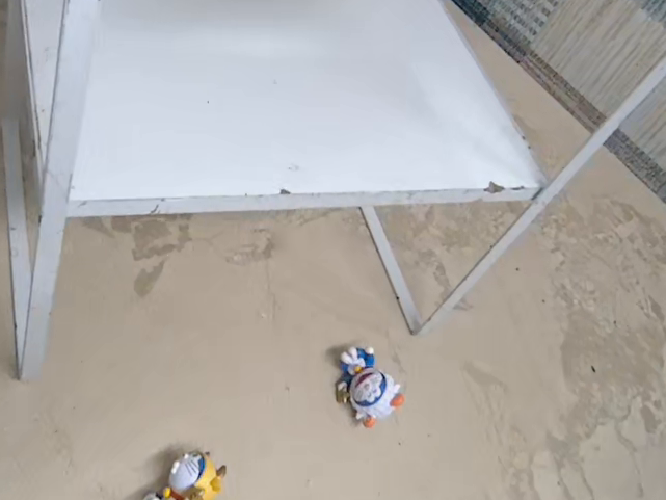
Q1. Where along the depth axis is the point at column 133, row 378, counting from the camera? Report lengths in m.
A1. ~0.436 m

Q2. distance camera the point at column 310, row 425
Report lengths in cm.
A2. ~47.0 cm

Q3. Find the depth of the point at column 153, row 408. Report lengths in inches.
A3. ~17.0 in

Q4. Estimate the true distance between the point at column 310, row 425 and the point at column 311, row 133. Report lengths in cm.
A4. ~19.0 cm

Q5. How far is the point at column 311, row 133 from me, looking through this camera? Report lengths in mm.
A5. ~378 mm

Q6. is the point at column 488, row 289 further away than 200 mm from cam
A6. Yes

